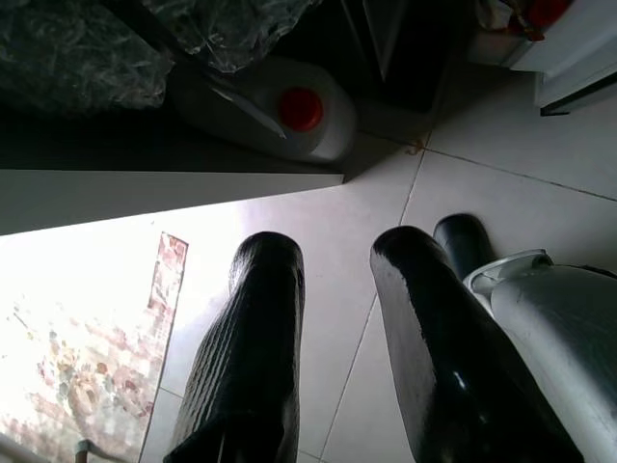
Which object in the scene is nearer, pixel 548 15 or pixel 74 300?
pixel 548 15

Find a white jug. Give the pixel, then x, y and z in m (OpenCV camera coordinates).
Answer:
[276,107], at (-0.035, -0.116, 0.374)

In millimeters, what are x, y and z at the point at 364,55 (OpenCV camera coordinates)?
(51, -172, 388)

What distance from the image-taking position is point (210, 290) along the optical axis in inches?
28.53

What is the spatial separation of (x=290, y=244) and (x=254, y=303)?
3.5 centimetres

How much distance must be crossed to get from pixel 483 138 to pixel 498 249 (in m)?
0.17

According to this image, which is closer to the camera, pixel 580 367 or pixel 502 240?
pixel 580 367

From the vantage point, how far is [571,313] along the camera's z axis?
17.9cm

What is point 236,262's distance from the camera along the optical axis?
113mm

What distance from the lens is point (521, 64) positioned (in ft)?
1.52

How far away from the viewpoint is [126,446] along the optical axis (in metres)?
0.84

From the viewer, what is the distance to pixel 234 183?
0.23m

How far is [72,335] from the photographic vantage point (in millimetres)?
830

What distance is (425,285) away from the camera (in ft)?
0.24

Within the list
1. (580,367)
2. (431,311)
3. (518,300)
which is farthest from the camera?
(518,300)

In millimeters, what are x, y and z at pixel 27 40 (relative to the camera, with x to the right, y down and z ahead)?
(-64, -42, 87)

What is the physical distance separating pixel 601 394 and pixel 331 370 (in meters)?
0.59

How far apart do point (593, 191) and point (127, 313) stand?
82.9cm
